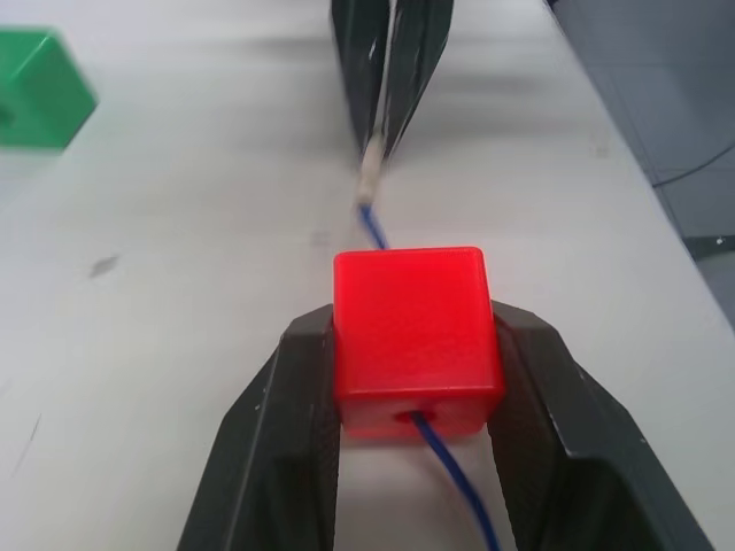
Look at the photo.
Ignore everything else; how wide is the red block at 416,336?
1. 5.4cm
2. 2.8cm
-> 2
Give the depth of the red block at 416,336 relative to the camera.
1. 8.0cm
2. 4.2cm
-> 1
